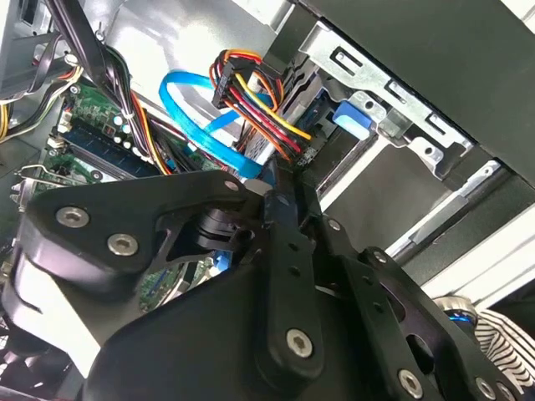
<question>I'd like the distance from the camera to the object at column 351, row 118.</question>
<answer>I'd estimate 139 mm.</answer>
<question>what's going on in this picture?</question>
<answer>a black gripper is reaching into an open computer case with a green circuit board, bundles of colored wires and a metal drive bay area.</answer>
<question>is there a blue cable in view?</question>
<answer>yes, a bright blue one</answer>
